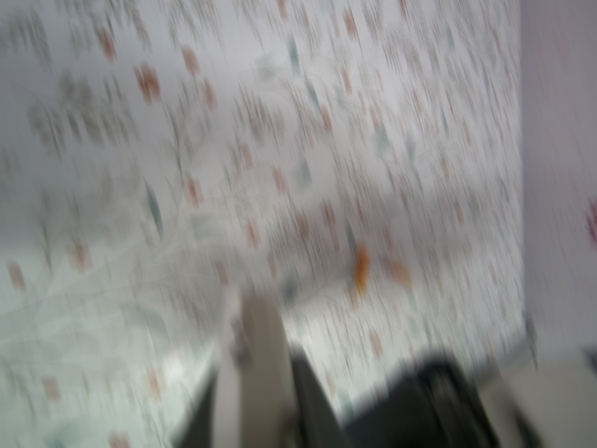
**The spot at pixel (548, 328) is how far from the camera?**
64.0 centimetres

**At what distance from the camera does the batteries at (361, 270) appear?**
29.8 centimetres

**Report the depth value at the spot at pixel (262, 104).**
22.7 centimetres

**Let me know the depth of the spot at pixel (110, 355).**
15.8 centimetres

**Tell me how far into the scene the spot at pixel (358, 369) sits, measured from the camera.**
31.1 centimetres

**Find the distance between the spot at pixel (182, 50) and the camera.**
18.3 centimetres

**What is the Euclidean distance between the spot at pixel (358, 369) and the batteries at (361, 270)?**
11.3 centimetres

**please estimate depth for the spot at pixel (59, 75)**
13.8 centimetres

